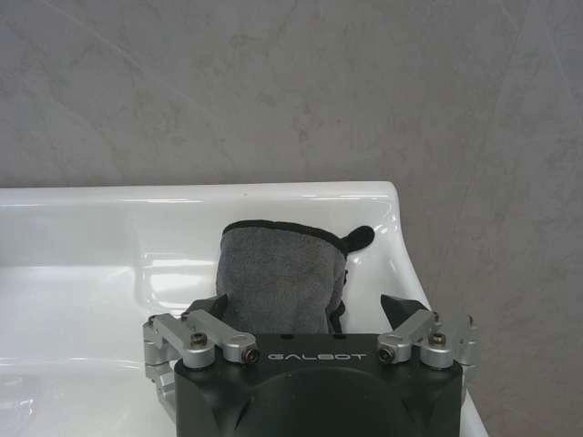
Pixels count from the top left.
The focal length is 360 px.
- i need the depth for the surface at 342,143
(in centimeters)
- Around 30.1 centimeters
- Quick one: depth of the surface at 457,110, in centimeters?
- Around 29.1 centimeters
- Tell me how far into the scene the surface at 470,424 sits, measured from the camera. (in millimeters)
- Around 174 millimeters
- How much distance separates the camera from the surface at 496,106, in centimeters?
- Around 29.0 centimeters
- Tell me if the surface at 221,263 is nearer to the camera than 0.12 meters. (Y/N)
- N
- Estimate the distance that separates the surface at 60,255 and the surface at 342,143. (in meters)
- Around 0.264 meters
